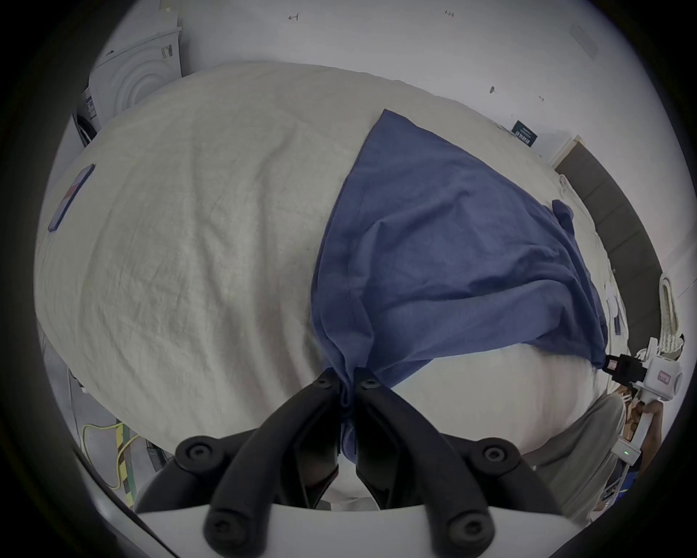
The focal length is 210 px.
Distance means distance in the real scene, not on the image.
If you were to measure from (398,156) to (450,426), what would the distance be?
30.0 cm

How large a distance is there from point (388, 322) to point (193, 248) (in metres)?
0.17

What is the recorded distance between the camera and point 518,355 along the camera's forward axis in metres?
0.16

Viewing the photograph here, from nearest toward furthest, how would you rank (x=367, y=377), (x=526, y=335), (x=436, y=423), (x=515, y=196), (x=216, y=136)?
(x=367, y=377) < (x=436, y=423) < (x=526, y=335) < (x=216, y=136) < (x=515, y=196)

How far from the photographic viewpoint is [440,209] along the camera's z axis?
0.20 meters

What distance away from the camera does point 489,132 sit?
486 mm

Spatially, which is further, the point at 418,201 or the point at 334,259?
the point at 418,201

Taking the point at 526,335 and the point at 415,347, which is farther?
the point at 526,335

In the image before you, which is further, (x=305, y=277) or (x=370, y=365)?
(x=305, y=277)

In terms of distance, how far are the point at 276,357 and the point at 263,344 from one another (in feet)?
0.04

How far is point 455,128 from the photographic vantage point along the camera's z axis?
37.5 centimetres

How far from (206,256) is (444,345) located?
200 mm

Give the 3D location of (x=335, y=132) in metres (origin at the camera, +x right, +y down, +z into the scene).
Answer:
(-0.020, -0.205, 0.239)

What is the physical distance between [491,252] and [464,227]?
1.71 inches

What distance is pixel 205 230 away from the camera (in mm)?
146

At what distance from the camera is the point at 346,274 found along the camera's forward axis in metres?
0.15

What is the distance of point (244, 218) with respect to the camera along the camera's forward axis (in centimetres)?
15.7

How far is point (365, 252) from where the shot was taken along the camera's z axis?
0.16 m

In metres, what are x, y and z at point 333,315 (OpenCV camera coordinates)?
(-0.010, 0.024, 0.133)

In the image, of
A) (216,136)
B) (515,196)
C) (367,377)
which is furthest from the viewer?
(515,196)

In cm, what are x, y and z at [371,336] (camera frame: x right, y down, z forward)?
(1.4, 3.7, 12.9)

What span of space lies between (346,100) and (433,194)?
0.29 meters

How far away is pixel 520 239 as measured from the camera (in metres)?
0.22
